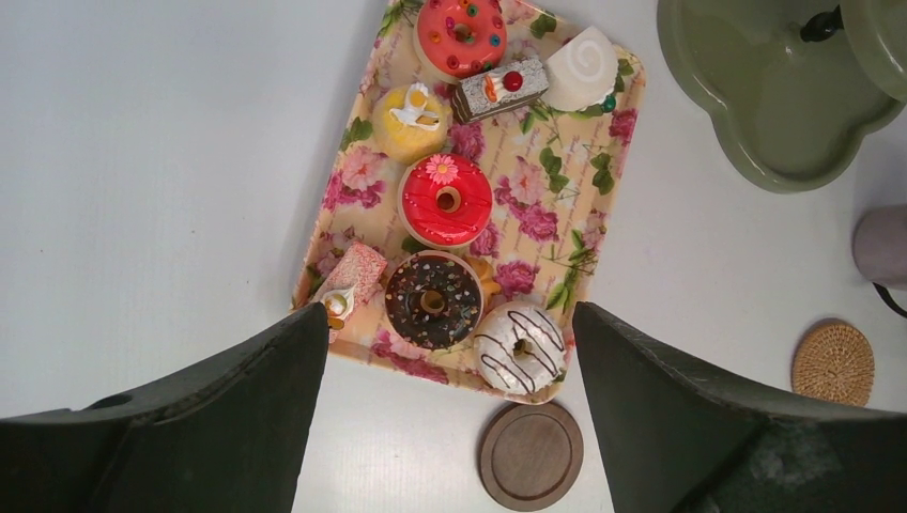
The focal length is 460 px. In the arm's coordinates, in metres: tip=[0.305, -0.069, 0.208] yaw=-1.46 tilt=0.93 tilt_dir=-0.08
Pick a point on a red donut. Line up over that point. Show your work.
Red donut: at (445, 189)
Going straight down, the gripper lands at: (394, 292)
Offset right in the picture ≈ 0.037 m
Offset up in the picture ≈ 0.072 m
Picture right, in the arm's axes = (cos(yaw), sin(yaw)) = (cos(-1.46), sin(-1.46)) = (0.111, -0.994)
Picture up, in the arm's axes = (-sin(yaw), cos(yaw)) = (0.994, 0.111)
Move = offset right × picture right + offset up × picture up = 0.037 × (0.111, -0.994) + 0.072 × (0.994, 0.111) = (0.076, -0.029) m
Target = tip + move = (0.305, -0.069) + (0.076, -0.029) = (0.381, -0.098) m
Distance to move = √(0.076² + (-0.029)²) = 0.081 m
Already lined up (within 0.02 m)? 0.081 ≥ 0.02, so no
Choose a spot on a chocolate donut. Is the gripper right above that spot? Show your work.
Chocolate donut: at (432, 293)
Going straight down, the gripper lands at: (394, 292)
Offset right in the picture ≈ 0.028 m
Offset up in the picture ≈ -0.001 m
Picture right, in the arm's axes = (cos(yaw), sin(yaw)) = (cos(-1.46), sin(-1.46)) = (0.111, -0.994)
Picture up, in the arm's axes = (-sin(yaw), cos(yaw)) = (0.994, 0.111)
Move = offset right × picture right + offset up × picture up = 0.028 × (0.111, -0.994) + (-0.001) × (0.994, 0.111) = (0.002, -0.028) m
Target = tip + move = (0.305, -0.069) + (0.002, -0.028) = (0.307, -0.097) m
Distance to move = √(0.002² + (-0.028)²) = 0.028 m
Lined up (within 0.02 m)? 0.028 ≥ 0.02, so no
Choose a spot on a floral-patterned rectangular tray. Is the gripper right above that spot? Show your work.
Floral-patterned rectangular tray: at (549, 154)
Going straight down, the gripper lands at: (394, 292)
Offset right in the picture ≈ 0.127 m
Offset up in the picture ≈ 0.108 m
Picture right, in the arm's axes = (cos(yaw), sin(yaw)) = (cos(-1.46), sin(-1.46)) = (0.111, -0.994)
Picture up, in the arm's axes = (-sin(yaw), cos(yaw)) = (0.994, 0.111)
Move = offset right × picture right + offset up × picture up = 0.127 × (0.111, -0.994) + 0.108 × (0.994, 0.111) = (0.121, -0.114) m
Target = tip + move = (0.305, -0.069) + (0.121, -0.114) = (0.426, -0.183) m
Distance to move = √(0.121² + (-0.114)²) = 0.166 m
Lined up (within 0.02 m)? 0.166 ≥ 0.02, so no
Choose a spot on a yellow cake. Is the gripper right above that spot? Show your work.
Yellow cake: at (411, 114)
Going straight down, the gripper lands at: (394, 292)
Offset right in the picture ≈ 0.011 m
Offset up in the picture ≈ 0.119 m
Picture right, in the arm's axes = (cos(yaw), sin(yaw)) = (cos(-1.46), sin(-1.46)) = (0.111, -0.994)
Picture up, in the arm's axes = (-sin(yaw), cos(yaw)) = (0.994, 0.111)
Move = offset right × picture right + offset up × picture up = 0.011 × (0.111, -0.994) + 0.119 × (0.994, 0.111) = (0.120, 0.002) m
Target = tip + move = (0.305, -0.069) + (0.120, 0.002) = (0.425, -0.067) m
Distance to move = √(0.120² + 0.002²) = 0.120 m
Lined up (within 0.02 m)? 0.120 ≥ 0.02, so no
